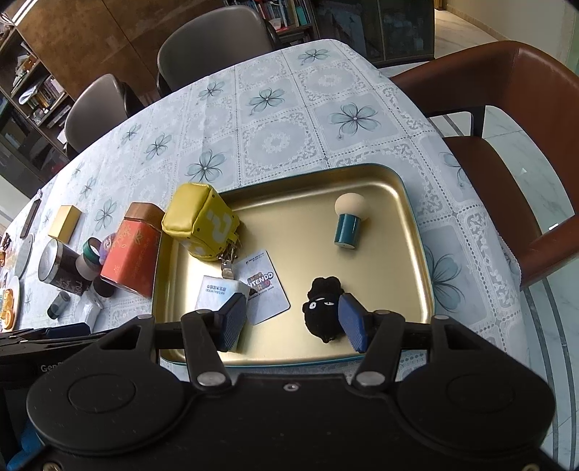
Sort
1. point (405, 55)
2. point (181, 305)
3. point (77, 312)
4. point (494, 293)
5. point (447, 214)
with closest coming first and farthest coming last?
point (494, 293), point (447, 214), point (181, 305), point (77, 312), point (405, 55)

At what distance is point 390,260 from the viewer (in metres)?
0.270

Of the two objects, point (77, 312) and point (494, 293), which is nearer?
point (494, 293)

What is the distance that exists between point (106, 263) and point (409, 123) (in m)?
0.476

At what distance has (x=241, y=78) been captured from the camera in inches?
21.24

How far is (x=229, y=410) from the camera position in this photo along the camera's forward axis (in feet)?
0.154

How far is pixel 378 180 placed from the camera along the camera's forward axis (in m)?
0.308

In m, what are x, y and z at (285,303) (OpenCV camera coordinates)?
(-0.007, 0.071, 0.281)

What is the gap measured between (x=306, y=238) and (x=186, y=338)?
0.787 ft

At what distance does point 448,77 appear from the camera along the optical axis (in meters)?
0.499

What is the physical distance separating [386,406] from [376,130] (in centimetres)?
38.1

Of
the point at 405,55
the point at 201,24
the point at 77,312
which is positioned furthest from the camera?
the point at 405,55

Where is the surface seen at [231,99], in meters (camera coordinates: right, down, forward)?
(-0.125, -0.286, 0.501)

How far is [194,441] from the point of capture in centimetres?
3.7

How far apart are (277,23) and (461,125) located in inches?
49.77

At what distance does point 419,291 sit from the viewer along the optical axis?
0.802 feet

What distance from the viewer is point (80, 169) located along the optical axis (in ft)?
2.033

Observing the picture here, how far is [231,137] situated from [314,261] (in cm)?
27.8

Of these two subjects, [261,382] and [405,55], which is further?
[405,55]

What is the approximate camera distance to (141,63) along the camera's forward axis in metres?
1.220

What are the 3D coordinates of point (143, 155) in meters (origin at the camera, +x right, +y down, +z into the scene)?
(-0.326, -0.178, 0.509)

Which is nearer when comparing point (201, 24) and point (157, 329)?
point (157, 329)

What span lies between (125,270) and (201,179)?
0.188 m
